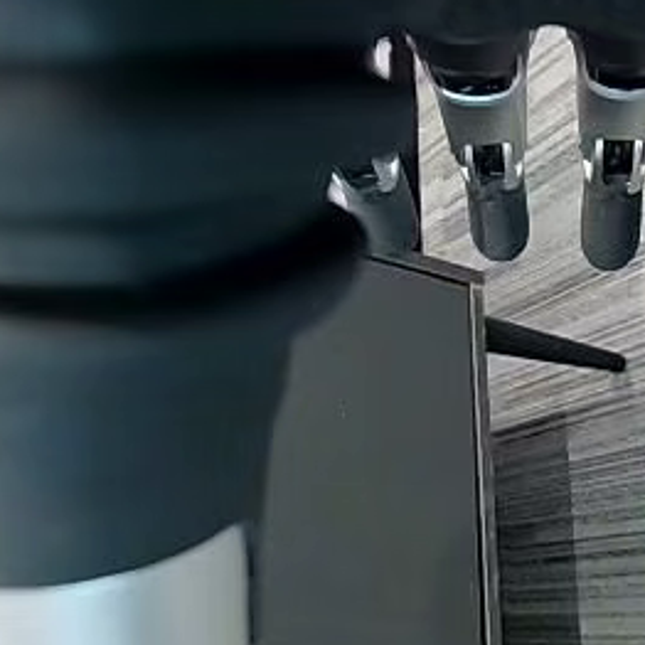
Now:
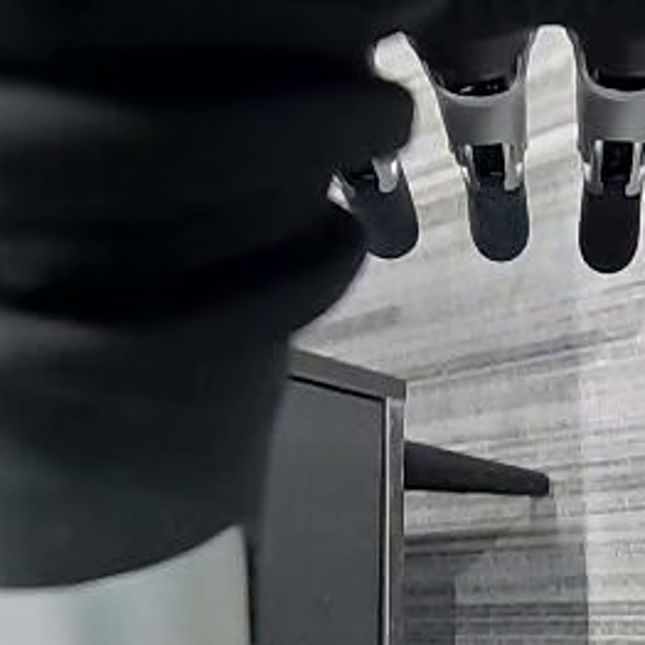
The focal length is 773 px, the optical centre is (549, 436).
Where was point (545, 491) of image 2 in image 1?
[622, 367]
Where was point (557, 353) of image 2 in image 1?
hidden
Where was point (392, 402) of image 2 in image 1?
[475, 286]
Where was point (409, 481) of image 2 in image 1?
[500, 347]
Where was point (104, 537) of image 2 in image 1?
on the gripper
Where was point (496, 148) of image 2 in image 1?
on the gripper
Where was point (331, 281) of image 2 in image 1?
on the gripper
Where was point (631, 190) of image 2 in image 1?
on the gripper
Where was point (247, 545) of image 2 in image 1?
on the gripper
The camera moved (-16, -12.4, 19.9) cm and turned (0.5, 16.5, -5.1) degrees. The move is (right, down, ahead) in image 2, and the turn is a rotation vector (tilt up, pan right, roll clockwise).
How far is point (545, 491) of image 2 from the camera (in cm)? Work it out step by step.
Match in image 1: (622, 367)
Lens distortion: small
Corrected for the turn = (622, 367) rotated by (-0.5, -16.5, 5.1) degrees = (403, 370)
Shift in x = 403 - 545 = -142 px
Pixels from centre = 403 - 549 = -146 px
Depth = (focal length · move right - pixels from centre · move ahead) / shift = (773 · (-16) - (-146) · 19.9) / (-142) = (-12368 - (-2905.4)) / (-142) = -9462.6 / (-142) = 66.6 cm
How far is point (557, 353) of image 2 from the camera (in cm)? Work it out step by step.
Match in image 1: hidden, so can't triangulate
Depth ≈ 69.5 cm
